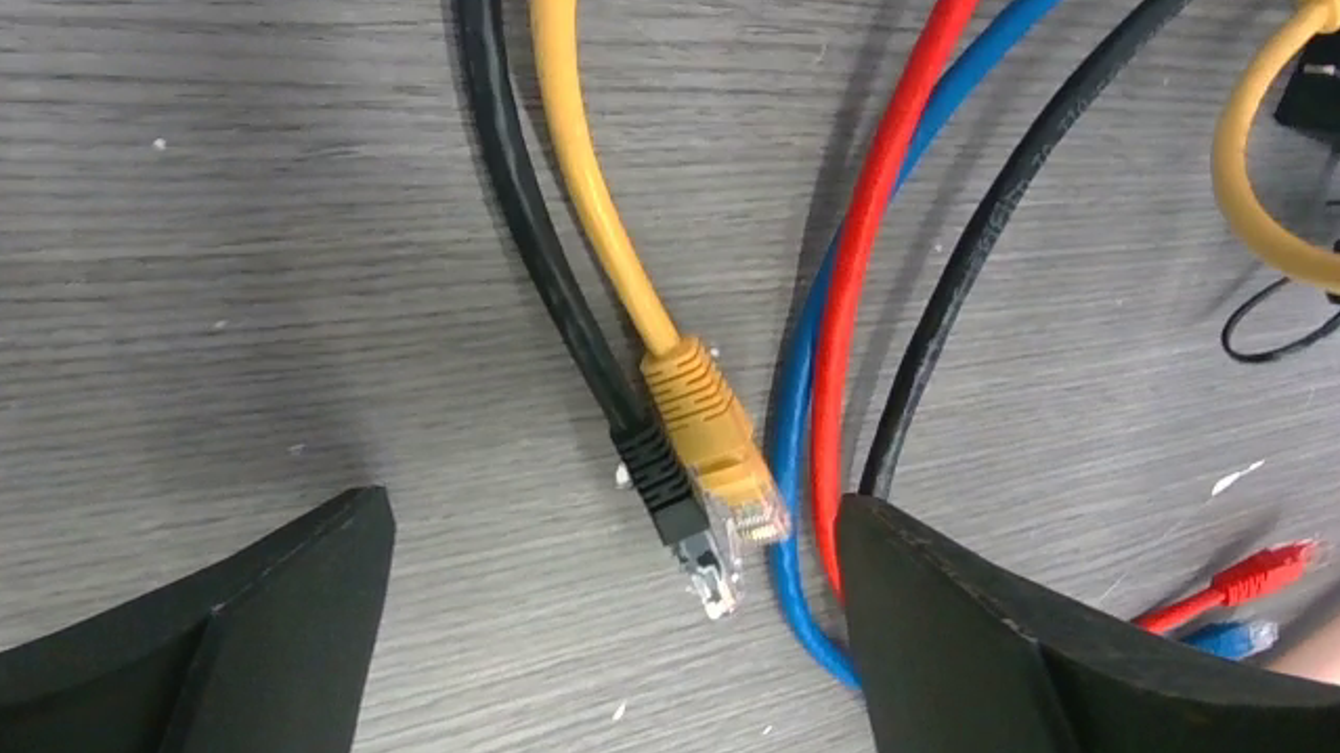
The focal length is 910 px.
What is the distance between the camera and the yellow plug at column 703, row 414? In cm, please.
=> 16.3 cm
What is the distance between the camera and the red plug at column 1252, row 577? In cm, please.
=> 30.7 cm
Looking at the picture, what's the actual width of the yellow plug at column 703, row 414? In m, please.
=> 0.014 m
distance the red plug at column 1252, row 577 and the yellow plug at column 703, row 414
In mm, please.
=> 253 mm
